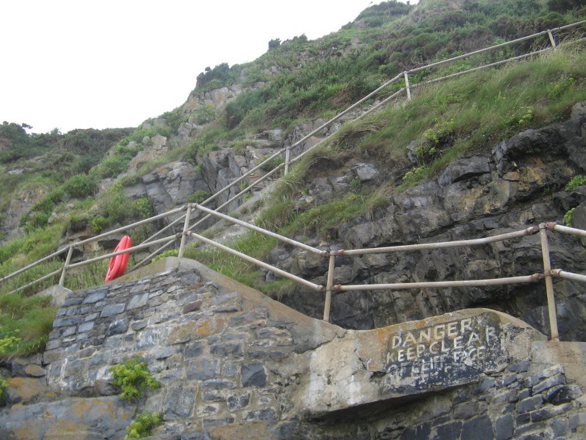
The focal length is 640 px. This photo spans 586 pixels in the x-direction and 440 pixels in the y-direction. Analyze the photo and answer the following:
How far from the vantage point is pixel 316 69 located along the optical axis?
60.2 ft

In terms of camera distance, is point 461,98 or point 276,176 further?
point 276,176

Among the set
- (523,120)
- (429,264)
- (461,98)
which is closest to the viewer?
(429,264)

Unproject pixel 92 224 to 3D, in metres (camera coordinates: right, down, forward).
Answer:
(-4.26, 0.09, 13.55)

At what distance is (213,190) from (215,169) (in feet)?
1.61

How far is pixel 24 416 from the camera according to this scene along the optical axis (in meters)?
6.48

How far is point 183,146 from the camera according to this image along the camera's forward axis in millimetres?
17422

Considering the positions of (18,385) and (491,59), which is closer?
(18,385)

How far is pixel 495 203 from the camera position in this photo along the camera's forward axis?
7.51 meters

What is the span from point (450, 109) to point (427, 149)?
122cm

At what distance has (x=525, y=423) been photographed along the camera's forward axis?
176 inches

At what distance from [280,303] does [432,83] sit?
22.9 ft

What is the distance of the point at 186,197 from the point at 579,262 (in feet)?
33.8

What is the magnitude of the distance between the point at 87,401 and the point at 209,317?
4.83 feet

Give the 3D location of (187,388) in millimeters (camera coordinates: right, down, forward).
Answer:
(-1010, 1606, 6086)

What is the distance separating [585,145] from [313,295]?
3719mm

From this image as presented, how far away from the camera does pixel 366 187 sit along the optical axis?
373 inches

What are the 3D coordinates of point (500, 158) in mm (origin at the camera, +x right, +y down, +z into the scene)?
(2615, -775, 8023)

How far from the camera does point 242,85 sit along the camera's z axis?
23.7m

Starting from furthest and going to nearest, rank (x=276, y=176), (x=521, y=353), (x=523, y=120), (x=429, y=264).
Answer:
1. (x=276, y=176)
2. (x=523, y=120)
3. (x=429, y=264)
4. (x=521, y=353)

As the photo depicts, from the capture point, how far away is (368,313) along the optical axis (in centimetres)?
683

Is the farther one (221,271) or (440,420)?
(221,271)

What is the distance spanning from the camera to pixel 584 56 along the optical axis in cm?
966
